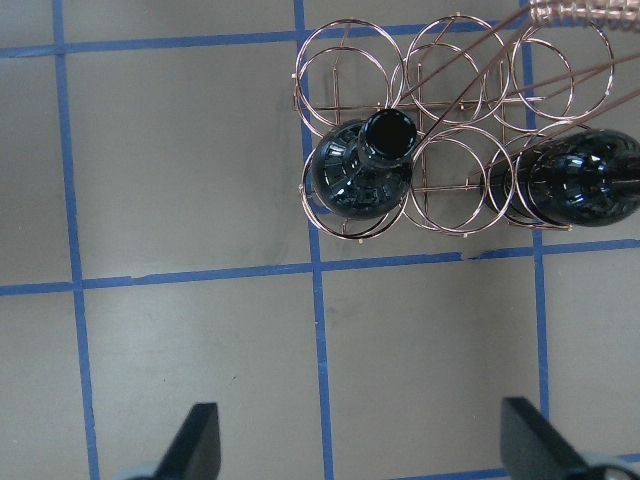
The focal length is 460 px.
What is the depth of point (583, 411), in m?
0.499
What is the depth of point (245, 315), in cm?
47.9
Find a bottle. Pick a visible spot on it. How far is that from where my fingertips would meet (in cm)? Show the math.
Where the fingertips would meet: at (357, 410), depth ≈ 16.0 cm
Bottle: at (367, 177), depth ≈ 30.0 cm
Ahead = object depth − fingertip depth = 30.0 − 16.0 = 14.0 cm
Right of the fingertips ≈ 1.6 cm
Down from the fingertips ≈ -9.9 cm
Total distance = √(ahead² + right² + down²) = √(14.0² + 1.6² + (-9.9)²) = 17.2 cm
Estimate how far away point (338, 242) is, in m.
0.481
